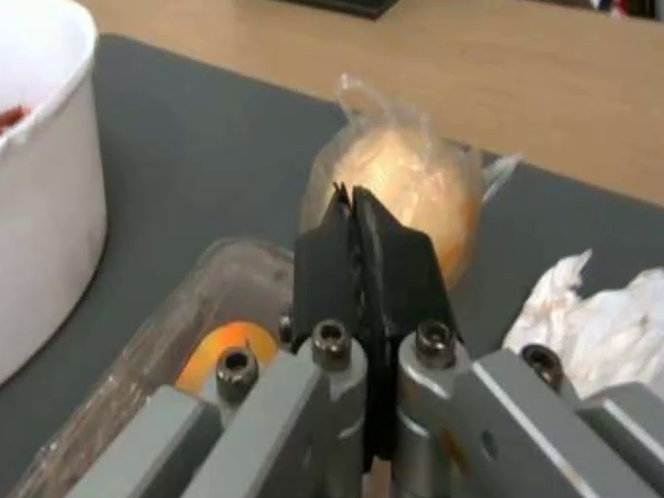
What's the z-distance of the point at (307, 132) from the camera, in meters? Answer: about 0.352 meters
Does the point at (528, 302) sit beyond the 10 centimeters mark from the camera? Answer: yes
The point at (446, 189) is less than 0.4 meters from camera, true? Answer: yes
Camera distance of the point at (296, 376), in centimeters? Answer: about 8.3 centimeters
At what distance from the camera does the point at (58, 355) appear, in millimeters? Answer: about 232 millimeters
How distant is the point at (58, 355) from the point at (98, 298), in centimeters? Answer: about 3.1 centimeters
